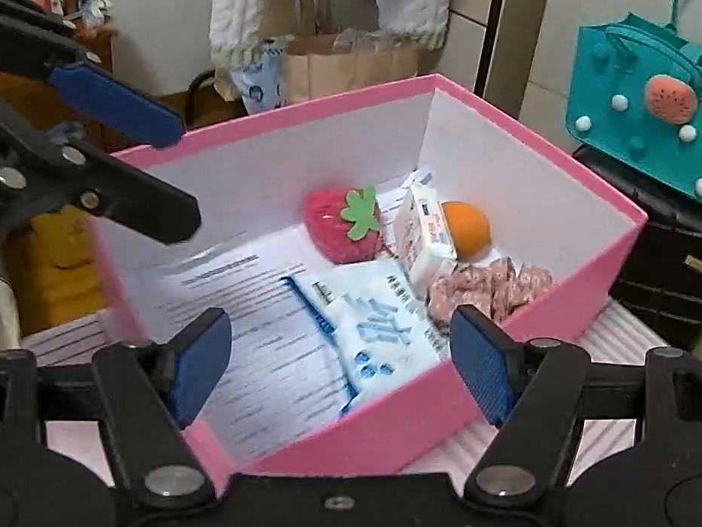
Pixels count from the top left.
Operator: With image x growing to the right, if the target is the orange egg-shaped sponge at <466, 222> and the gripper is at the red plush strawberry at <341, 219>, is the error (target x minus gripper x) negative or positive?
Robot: positive
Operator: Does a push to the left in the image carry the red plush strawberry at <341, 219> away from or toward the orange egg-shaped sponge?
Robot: away from
